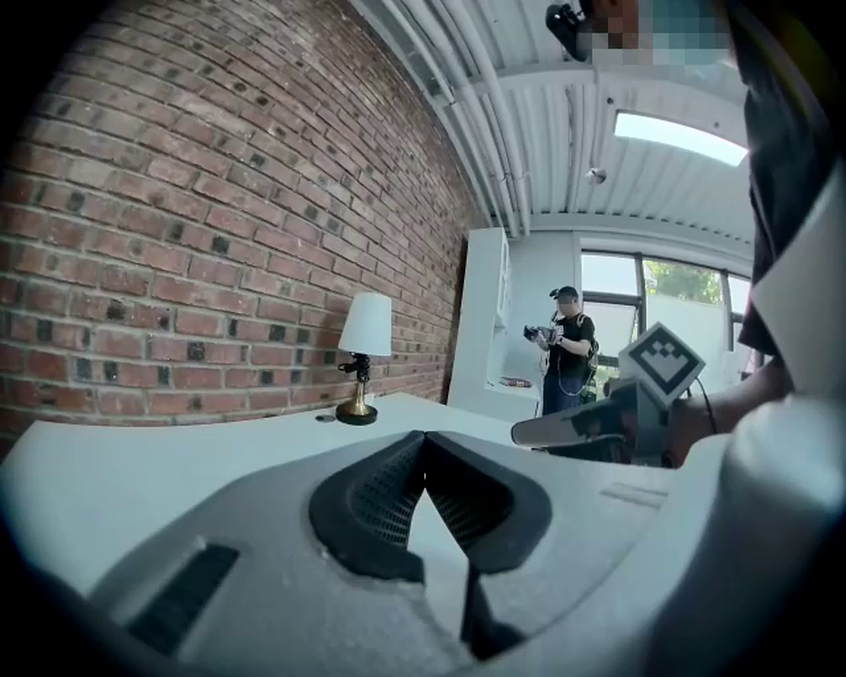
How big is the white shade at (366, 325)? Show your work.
Actual size ≈ 17.3 cm
Edge pixels: (364, 353), (369, 292)
Size in the image = sqrt((369 - 364)^2 + (353 - 292)^2) = 61 px
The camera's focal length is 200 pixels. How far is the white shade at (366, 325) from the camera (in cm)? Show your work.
Distance = focal length * actual size / size in the image = 200 * 17.3 / 61 = 56.7 cm
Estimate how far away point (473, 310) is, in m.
1.37
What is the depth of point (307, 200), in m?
0.46
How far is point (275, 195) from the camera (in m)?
0.38
